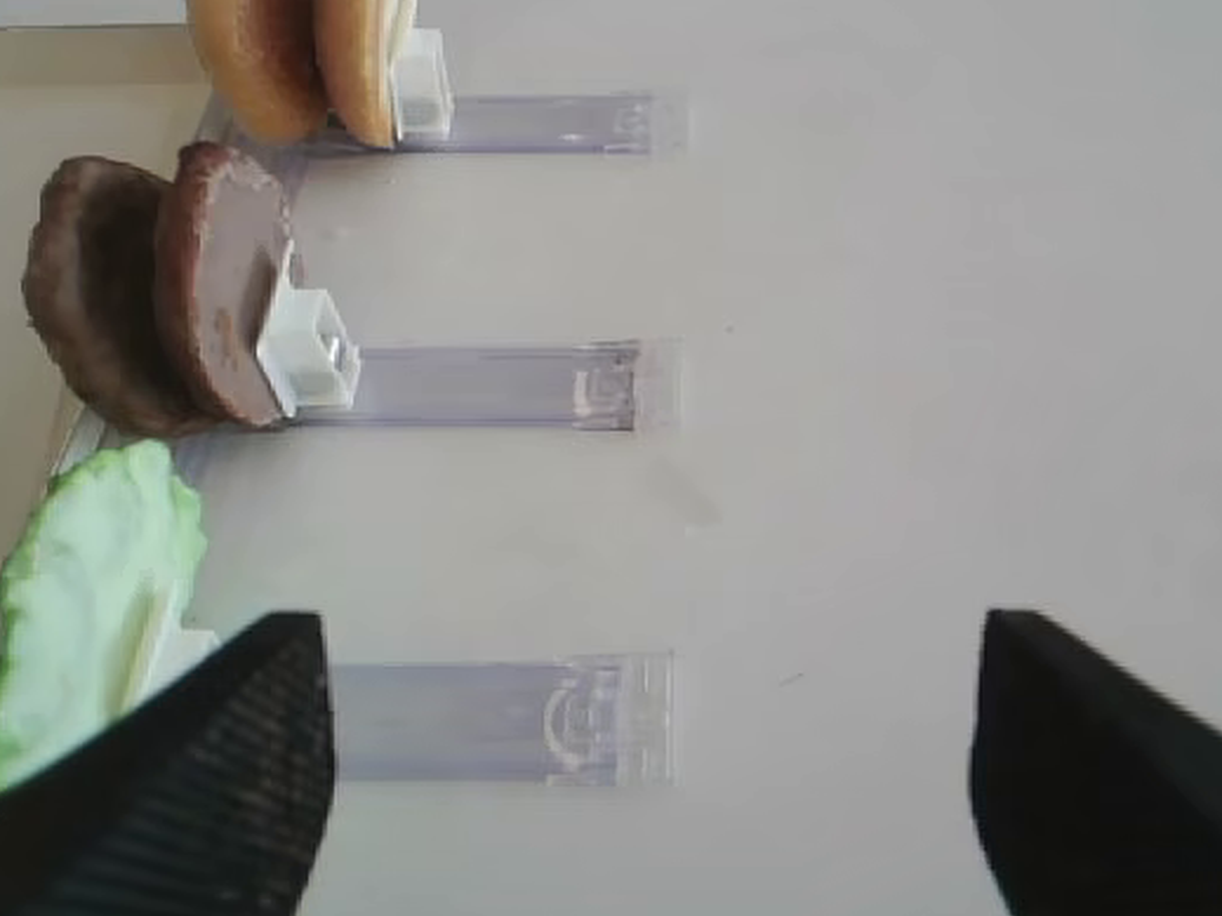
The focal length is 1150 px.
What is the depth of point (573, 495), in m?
0.383
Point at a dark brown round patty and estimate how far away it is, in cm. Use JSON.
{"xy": [227, 215], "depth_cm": 35.1}
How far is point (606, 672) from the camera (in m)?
0.343
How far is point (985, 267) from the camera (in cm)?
44.1
